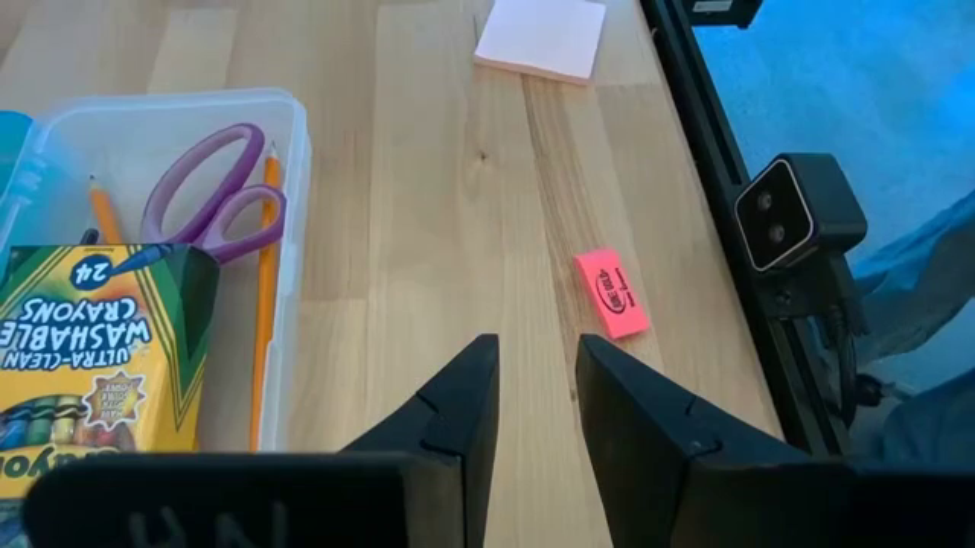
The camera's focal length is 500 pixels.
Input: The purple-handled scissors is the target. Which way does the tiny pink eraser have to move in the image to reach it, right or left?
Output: Left
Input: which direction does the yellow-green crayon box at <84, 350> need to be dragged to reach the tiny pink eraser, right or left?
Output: Right
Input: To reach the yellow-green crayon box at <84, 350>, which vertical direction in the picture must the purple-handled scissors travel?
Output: Down
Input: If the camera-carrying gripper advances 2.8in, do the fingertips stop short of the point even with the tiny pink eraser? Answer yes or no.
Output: Yes
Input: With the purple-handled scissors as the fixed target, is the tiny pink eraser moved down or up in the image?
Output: Up
